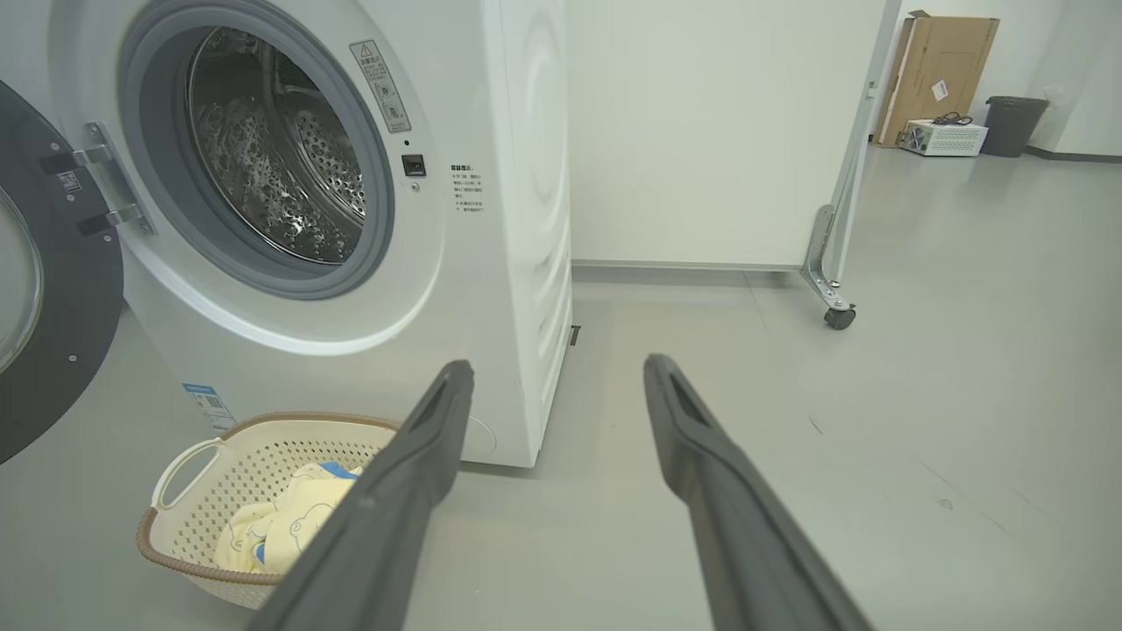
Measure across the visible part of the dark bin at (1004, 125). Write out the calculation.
True size ≈ 29.3 cm
Edge pixels: (984, 123), (1035, 129)
Size in pixels = √((1035 − 984)² + (129 − 123)²) = 51 px
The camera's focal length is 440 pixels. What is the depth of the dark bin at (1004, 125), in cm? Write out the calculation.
Depth = focal length × true size ÷ size in pixels = 440 × 29.3 ÷ 51 = 252.8 cm
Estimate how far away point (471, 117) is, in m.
0.395
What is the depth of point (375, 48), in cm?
39.0
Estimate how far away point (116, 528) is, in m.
0.627
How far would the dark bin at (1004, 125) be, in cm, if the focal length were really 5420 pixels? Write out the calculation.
Depth = focal length × true size ÷ size in pixels = 5420 × 29.3 ÷ 51 = 3113.8 cm
